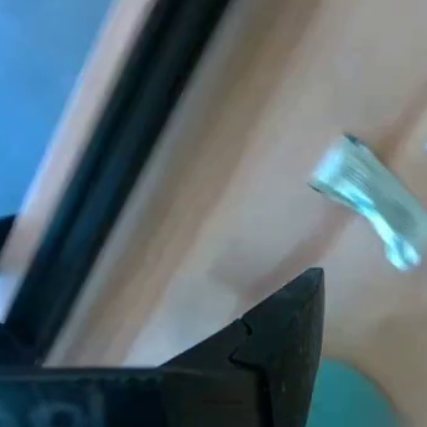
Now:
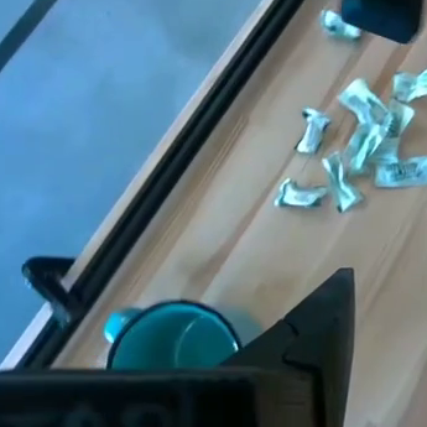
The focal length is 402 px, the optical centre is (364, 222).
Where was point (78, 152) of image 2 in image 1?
out of view
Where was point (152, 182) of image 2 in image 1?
[137, 88]
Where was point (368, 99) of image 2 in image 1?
out of view
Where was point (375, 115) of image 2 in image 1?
out of view
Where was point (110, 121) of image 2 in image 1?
out of view
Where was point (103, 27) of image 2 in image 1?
out of view
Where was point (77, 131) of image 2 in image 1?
out of view
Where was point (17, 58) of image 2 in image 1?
out of view
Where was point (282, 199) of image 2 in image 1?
out of view
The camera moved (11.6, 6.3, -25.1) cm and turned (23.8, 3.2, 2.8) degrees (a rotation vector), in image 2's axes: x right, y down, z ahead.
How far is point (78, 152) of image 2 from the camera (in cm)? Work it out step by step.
Match in image 1: out of view, so can't triangulate
Estimated depth ≈ 137.9 cm
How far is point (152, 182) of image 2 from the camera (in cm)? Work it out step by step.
Match in image 1: (137, 88)
Lens distortion: small
Corrected for the turn = (137, 88) rotated by (-23.8, -3.2, -2.8) degrees = (115, 270)
Disparity in y = 270 - 182 = 88 px
Pixels from centre = 270 - 222 = 48 px
Depth = (focal length * move down - pixels from centre * move ahead) / disparity = (402 * 6.3 - 48 * (-25.1)) / 88 = (2532.6 - (-1204.8)) / 88 = 3737.4 / 88 = 42.5 cm
